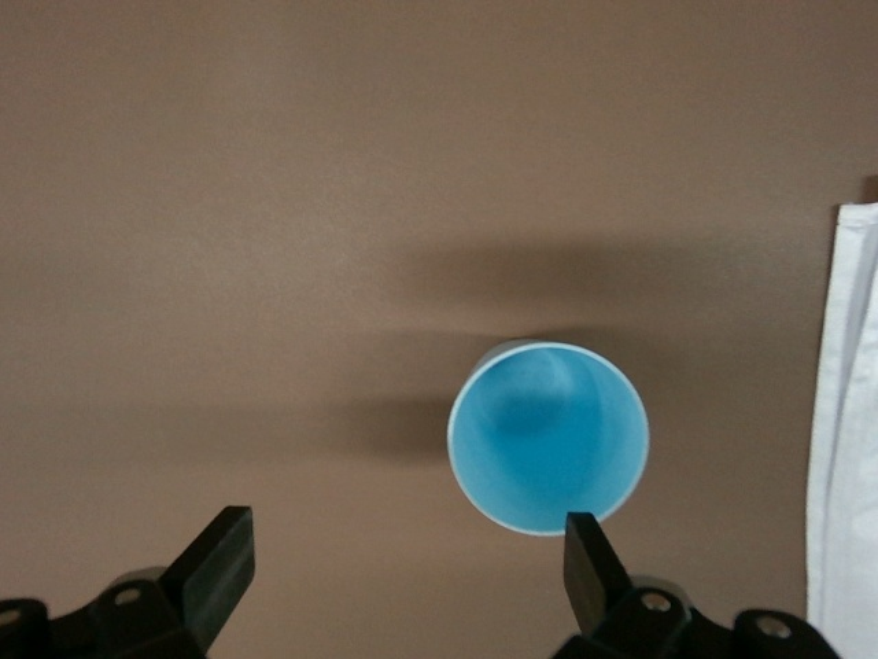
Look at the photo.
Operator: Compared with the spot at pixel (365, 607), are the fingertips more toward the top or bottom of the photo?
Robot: Top.
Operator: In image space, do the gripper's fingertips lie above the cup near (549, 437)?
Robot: No.
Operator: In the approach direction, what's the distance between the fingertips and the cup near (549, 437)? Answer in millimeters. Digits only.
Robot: 116
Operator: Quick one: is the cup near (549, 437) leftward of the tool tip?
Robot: No.
